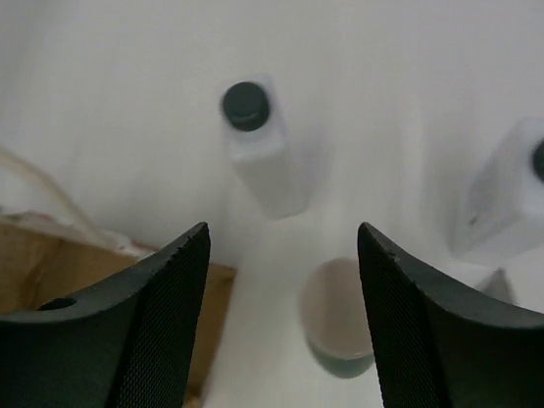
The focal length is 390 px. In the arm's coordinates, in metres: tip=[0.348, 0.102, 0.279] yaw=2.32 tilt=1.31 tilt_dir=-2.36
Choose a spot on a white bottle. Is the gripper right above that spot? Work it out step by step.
White bottle: pixel (264, 147)
Spot straight below the gripper: (316, 305)
Offset right in the image ≈ -0.027 m
Offset up in the image ≈ 0.092 m
Image right, in the arm's axes = (cos(yaw), sin(yaw)) = (cos(2.32), sin(2.32)) = (-0.681, 0.732)
Image up, in the arm's axes = (-sin(yaw), cos(yaw)) = (-0.732, -0.681)
Move = offset right × image right + offset up × image up = -0.027 × (-0.681, 0.732) + 0.092 × (-0.732, -0.681) = (-0.049, -0.082) m
New position = tip + move = (0.348, 0.102) + (-0.049, -0.082) = (0.299, 0.020) m
Length of the move = √((-0.049)² + (-0.082)²) = 0.096 m
Lined up (within 0.02 m)? 0.096 ≥ 0.02, so no
